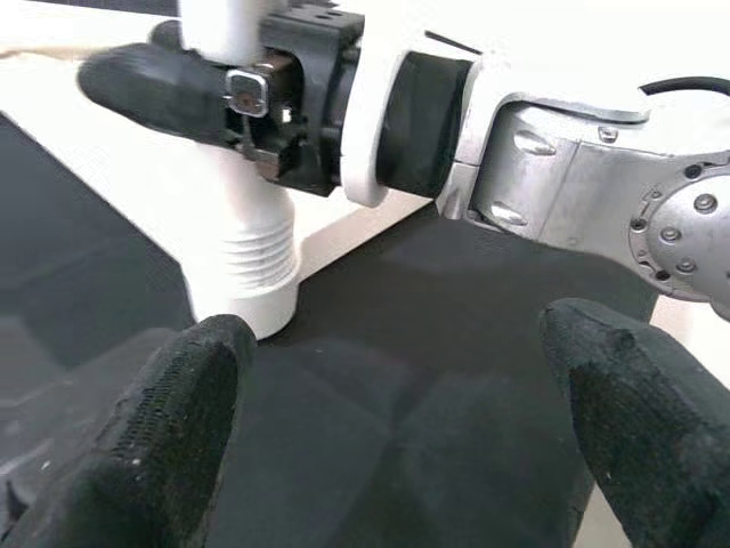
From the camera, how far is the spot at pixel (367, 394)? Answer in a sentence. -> The camera sees the spot at pixel (367, 394) at a depth of 0.203 metres.
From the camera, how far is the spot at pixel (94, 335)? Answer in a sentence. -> The camera sees the spot at pixel (94, 335) at a depth of 0.203 metres.
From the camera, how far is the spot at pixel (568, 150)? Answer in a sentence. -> The camera sees the spot at pixel (568, 150) at a depth of 0.124 metres.
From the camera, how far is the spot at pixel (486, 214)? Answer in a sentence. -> The camera sees the spot at pixel (486, 214) at a depth of 0.144 metres.
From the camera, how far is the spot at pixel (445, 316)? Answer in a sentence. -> The camera sees the spot at pixel (445, 316) at a depth of 0.248 metres.
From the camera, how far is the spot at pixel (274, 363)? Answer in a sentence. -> The camera sees the spot at pixel (274, 363) at a depth of 0.206 metres.
